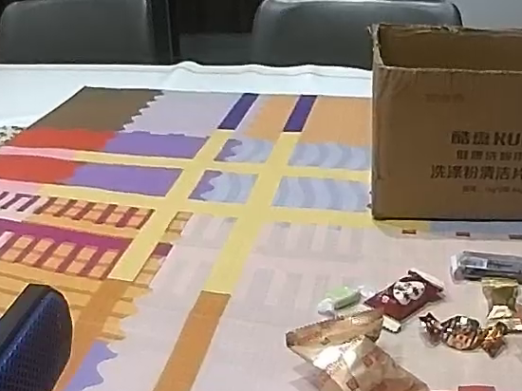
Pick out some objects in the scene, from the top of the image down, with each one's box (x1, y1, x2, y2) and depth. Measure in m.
- brown wrapped candy: [364, 270, 443, 329], 0.418 m
- brown wrapped candy: [419, 313, 514, 356], 0.376 m

